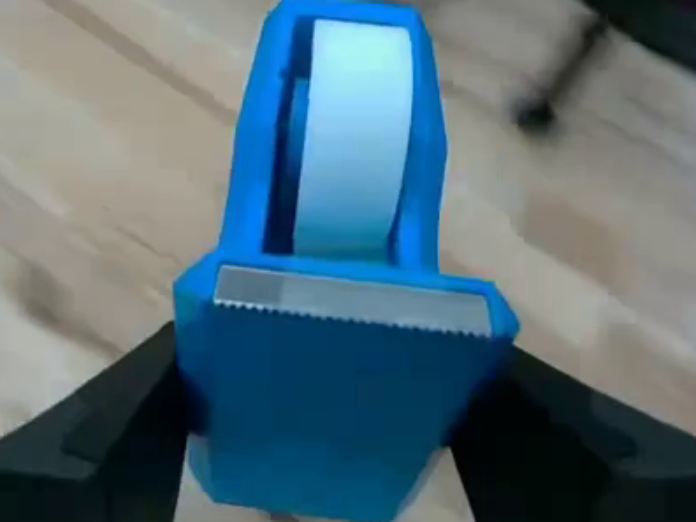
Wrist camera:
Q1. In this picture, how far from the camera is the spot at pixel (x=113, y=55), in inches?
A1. 11.2 in

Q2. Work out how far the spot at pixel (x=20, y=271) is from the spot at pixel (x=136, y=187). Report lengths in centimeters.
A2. 6.1 cm

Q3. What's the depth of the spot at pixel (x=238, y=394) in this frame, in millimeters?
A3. 82 mm

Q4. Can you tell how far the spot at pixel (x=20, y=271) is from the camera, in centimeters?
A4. 19.6 cm

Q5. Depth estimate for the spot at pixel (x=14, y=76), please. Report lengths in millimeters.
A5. 253 mm

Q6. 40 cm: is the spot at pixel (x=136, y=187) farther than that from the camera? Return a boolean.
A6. False

